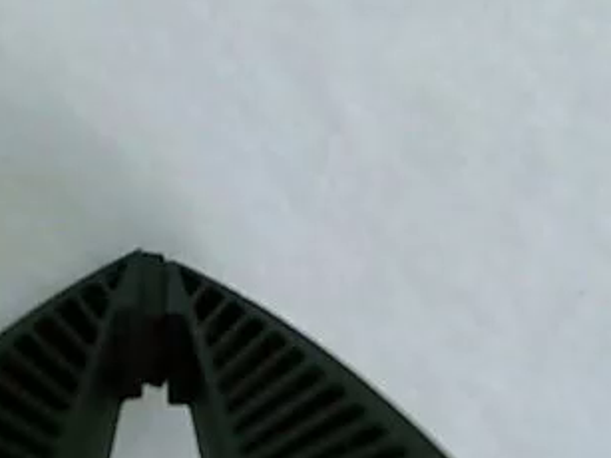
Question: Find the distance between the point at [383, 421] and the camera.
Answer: About 3.7 in.

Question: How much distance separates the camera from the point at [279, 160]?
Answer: About 4.7 in.

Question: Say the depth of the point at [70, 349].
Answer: About 4.2 in.

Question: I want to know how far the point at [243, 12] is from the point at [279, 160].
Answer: About 0.8 in.

